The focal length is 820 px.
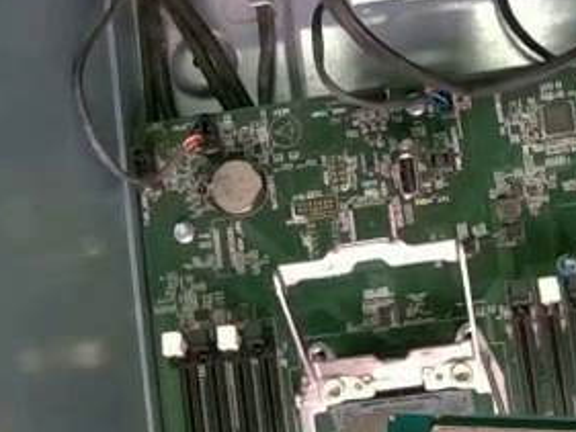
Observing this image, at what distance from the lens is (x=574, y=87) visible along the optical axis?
0.289 m

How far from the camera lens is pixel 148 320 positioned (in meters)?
0.317

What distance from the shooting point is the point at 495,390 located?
0.289 m

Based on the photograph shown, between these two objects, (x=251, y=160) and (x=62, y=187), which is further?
(x=251, y=160)

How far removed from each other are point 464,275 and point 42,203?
14.6 cm

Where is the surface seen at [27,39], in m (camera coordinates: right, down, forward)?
(-0.080, -0.055, 0.255)

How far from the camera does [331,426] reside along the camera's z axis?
0.994 ft

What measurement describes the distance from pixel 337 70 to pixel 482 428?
0.198 metres

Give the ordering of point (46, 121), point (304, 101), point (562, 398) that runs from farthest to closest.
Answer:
point (304, 101) > point (562, 398) > point (46, 121)

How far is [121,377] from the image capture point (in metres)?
0.293

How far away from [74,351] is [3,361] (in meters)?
0.041

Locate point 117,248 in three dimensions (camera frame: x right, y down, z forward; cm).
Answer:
(-6.1, 1.1, 30.4)

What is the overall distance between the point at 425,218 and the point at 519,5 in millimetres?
91

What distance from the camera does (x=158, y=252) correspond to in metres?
0.319

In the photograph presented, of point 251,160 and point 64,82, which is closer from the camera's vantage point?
point 64,82

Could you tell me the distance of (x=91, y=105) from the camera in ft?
0.963

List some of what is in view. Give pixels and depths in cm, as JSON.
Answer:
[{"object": "cpu cover", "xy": [374, 289], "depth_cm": 30.2}]

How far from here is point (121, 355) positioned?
29.5cm
